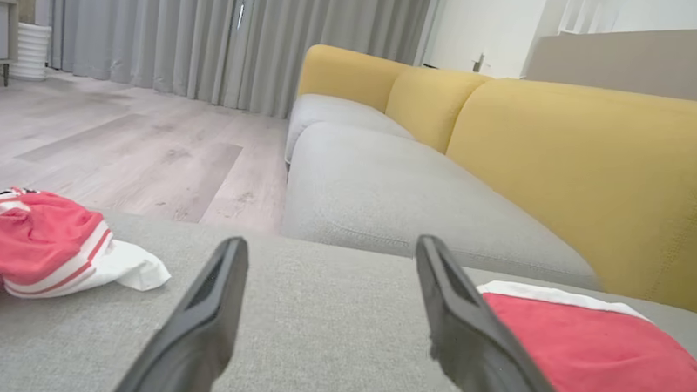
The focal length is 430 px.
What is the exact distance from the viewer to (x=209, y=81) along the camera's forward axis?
3.618 m

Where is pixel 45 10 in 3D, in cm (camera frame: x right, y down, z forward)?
(-239.5, -148.0, 327.0)

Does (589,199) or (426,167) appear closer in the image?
(589,199)

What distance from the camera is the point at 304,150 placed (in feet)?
4.331

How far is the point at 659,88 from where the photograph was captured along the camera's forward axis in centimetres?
122.9

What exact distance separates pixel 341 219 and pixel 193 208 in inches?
35.28

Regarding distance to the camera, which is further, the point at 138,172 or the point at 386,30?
the point at 386,30

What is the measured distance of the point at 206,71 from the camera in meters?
3.589

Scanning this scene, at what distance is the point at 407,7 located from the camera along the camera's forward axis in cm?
365.4

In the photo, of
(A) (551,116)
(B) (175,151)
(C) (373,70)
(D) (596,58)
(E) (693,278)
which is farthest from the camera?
(C) (373,70)

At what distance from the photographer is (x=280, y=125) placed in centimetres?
333.3

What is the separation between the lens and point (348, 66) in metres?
2.882

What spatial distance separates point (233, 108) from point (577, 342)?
363.9cm

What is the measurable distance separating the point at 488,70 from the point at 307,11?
1.869m

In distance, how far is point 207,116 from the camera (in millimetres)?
3056

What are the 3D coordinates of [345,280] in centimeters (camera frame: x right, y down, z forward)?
(-0.3, 8.4, 41.8)

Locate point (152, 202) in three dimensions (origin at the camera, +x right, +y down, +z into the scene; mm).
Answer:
(-659, 22, 1408)

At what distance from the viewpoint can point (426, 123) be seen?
2.064 m

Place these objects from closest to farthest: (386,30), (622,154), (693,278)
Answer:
(693,278), (622,154), (386,30)

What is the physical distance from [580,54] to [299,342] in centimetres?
170.5

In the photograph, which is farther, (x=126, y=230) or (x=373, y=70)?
(x=373, y=70)

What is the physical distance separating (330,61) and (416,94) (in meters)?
0.806

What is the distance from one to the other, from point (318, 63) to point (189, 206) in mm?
1734
